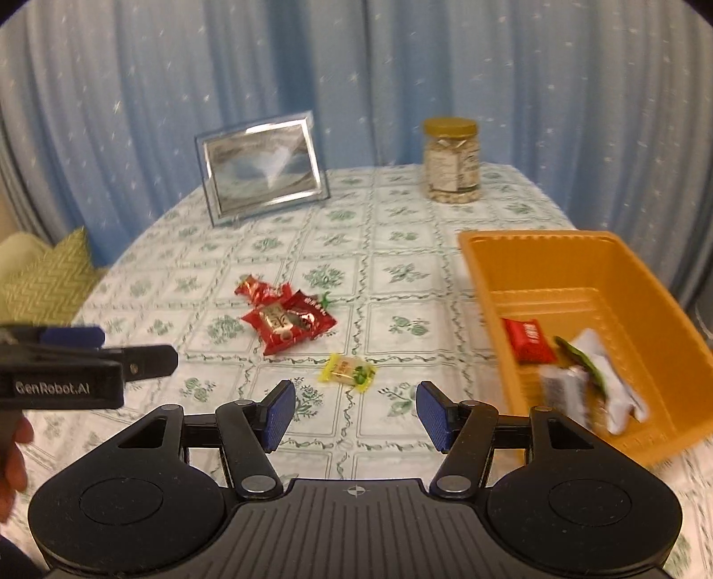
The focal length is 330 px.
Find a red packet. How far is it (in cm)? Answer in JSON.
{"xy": [285, 322], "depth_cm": 31.7}
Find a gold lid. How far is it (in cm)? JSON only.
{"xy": [451, 127], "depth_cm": 45.8}
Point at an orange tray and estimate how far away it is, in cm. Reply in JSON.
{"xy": [570, 280], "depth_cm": 33.3}
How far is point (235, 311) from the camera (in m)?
0.379
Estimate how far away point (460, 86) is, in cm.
61.9
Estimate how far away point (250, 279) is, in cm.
39.0
